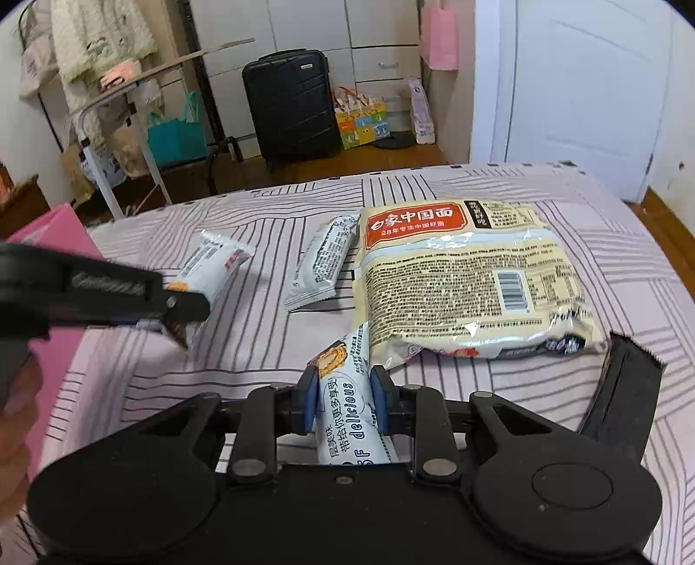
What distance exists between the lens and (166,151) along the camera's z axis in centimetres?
115.2

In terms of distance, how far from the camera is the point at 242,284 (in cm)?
27.2

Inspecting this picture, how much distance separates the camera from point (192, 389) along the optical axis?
0.678 ft

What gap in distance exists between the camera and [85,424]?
193 millimetres

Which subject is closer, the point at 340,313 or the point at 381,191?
the point at 340,313

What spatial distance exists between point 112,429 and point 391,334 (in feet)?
0.721

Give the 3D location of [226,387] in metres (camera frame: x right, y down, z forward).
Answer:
(-0.078, 0.057, 0.204)

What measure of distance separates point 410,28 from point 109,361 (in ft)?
5.740

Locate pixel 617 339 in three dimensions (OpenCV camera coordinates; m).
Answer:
(0.192, 0.026, 0.165)

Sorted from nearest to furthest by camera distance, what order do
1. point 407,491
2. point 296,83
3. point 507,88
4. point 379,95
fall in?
point 407,491
point 507,88
point 296,83
point 379,95

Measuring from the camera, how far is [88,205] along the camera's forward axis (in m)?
1.376

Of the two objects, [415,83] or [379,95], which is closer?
[415,83]

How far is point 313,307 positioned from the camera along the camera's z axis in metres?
0.244

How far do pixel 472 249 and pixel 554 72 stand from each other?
1.144 meters

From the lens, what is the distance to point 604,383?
0.148 meters

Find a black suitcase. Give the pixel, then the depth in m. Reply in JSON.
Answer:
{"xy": [291, 109], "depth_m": 1.227}

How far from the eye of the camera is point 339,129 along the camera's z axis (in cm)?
140.9

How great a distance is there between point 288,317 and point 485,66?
1.092 m
